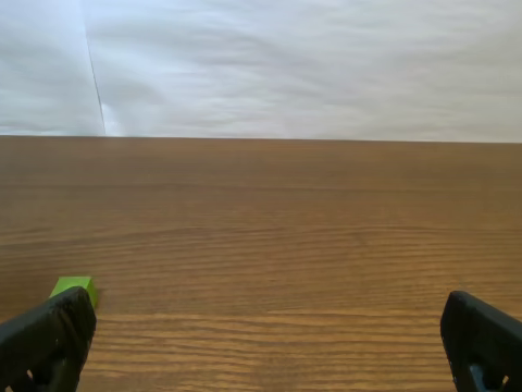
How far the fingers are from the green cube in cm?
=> 26.3
